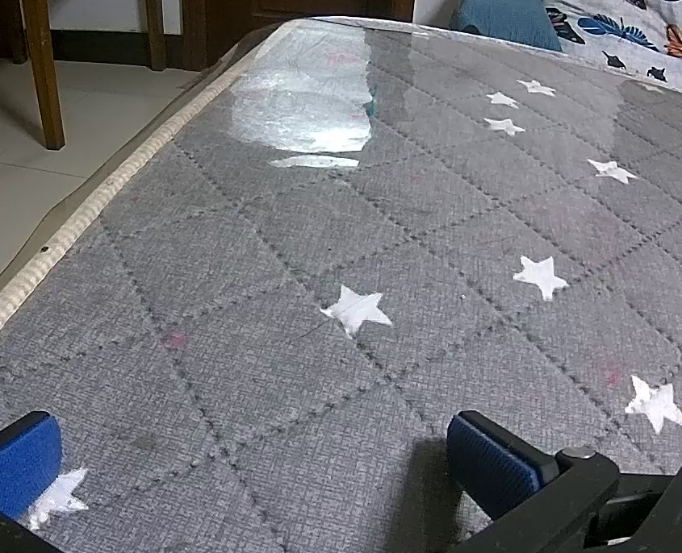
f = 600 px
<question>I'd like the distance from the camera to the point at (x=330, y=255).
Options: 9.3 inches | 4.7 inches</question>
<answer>9.3 inches</answer>
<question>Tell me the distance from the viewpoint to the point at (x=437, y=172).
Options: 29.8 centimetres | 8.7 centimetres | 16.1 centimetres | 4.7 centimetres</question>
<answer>29.8 centimetres</answer>
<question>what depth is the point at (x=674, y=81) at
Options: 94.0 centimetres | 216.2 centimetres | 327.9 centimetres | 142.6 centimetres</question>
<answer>142.6 centimetres</answer>
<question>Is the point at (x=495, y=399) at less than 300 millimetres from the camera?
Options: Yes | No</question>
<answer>Yes</answer>
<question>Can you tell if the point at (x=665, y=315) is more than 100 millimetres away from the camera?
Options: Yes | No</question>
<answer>Yes</answer>
